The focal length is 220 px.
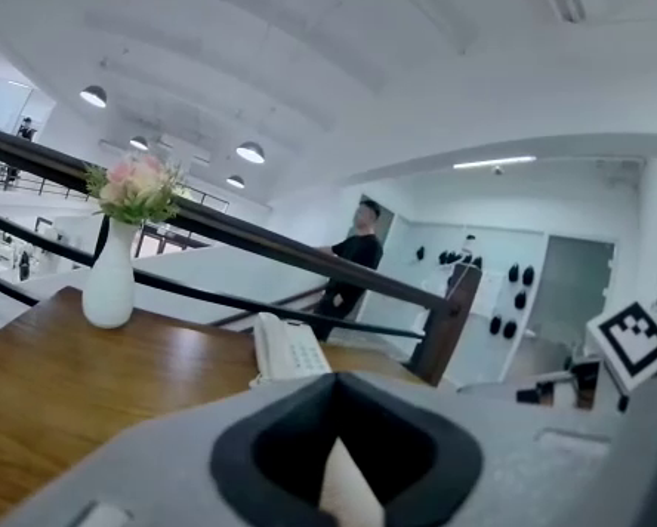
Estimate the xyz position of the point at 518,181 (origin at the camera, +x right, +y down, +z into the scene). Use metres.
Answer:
(3.289, -1.430, 3.067)

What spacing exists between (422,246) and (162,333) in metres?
4.713

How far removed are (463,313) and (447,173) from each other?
151.81 inches

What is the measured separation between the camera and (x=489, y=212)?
11.315ft

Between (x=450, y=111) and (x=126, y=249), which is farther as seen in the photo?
(x=450, y=111)

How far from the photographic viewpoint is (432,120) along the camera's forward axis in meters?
1.997

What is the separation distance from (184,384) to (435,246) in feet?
15.197

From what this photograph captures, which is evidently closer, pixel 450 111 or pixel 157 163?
pixel 157 163

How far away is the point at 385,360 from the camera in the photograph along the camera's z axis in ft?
2.793

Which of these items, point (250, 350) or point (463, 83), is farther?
point (463, 83)

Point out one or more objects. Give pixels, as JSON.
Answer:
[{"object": "telephone", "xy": [286, 347]}]

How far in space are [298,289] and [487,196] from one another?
12.152ft

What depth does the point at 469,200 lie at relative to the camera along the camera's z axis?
12.358 feet

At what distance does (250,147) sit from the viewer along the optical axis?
3819mm

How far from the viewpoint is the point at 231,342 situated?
1.918 ft

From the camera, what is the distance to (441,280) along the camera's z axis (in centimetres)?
397.3

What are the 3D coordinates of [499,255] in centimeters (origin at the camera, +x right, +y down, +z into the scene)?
(287.5, -14.2, 324.1)

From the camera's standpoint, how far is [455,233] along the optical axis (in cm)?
396.2
